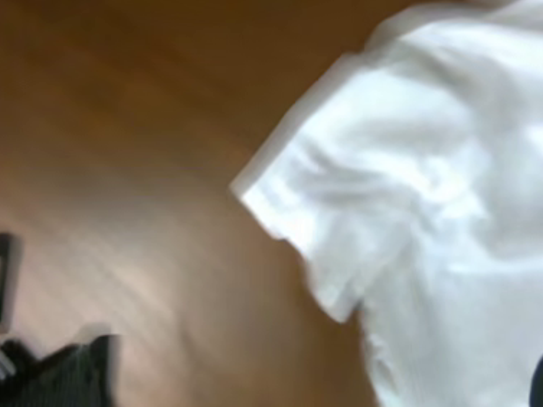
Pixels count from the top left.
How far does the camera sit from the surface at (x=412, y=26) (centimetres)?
It's roughly 34.3 centimetres from the lens.
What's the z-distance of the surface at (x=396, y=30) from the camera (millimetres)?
The depth is 350 millimetres.
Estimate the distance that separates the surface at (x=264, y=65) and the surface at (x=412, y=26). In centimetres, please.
~12.8 centimetres
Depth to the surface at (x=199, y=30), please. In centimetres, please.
It's 43.8 centimetres away.
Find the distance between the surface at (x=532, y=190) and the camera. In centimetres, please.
It's 29.9 centimetres away.
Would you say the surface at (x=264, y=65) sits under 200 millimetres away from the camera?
nope
